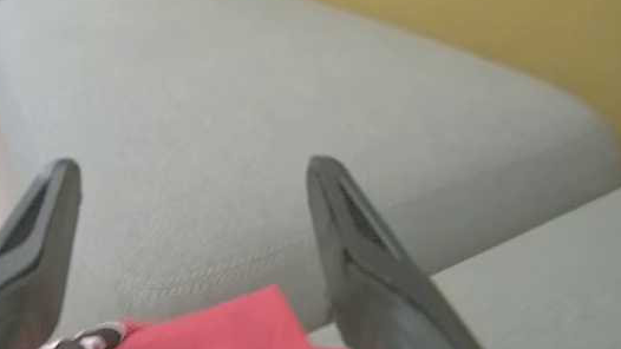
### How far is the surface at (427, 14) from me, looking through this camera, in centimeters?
86.5

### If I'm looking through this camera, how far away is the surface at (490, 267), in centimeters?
39.7

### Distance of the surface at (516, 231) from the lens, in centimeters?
55.4

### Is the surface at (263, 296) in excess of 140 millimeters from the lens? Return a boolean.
True

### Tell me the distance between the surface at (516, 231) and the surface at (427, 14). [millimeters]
419

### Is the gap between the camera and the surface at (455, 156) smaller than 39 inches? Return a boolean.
True

